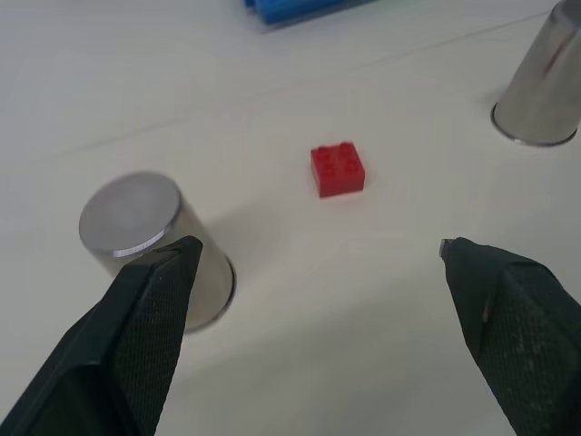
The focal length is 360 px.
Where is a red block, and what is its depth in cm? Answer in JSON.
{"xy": [338, 168], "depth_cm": 24.3}
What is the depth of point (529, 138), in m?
0.266
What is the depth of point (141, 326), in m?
0.065
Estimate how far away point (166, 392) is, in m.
0.076
